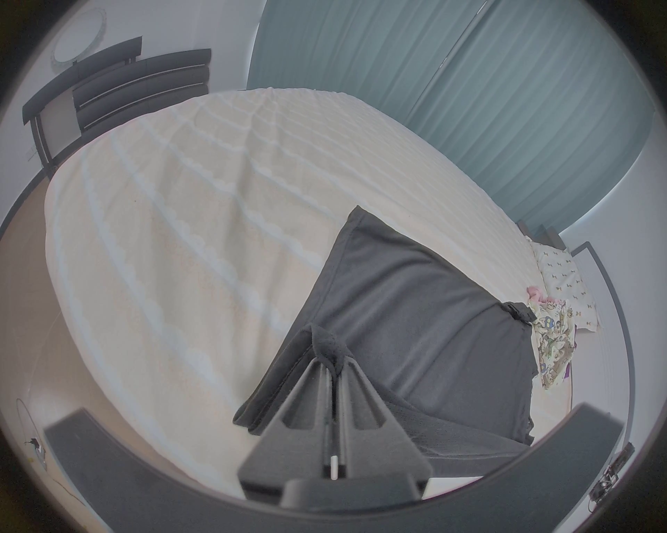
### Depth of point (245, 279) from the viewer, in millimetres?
I'd estimate 159 millimetres.

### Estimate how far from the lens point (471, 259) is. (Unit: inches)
Maybe 13.5 inches.

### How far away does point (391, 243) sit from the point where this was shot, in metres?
It's roughly 0.248 metres from the lens.

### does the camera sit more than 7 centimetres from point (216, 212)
Yes

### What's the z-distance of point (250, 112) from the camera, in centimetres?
It's roughly 33.1 centimetres from the lens.

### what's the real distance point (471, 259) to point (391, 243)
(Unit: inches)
My estimate is 9.7 inches.

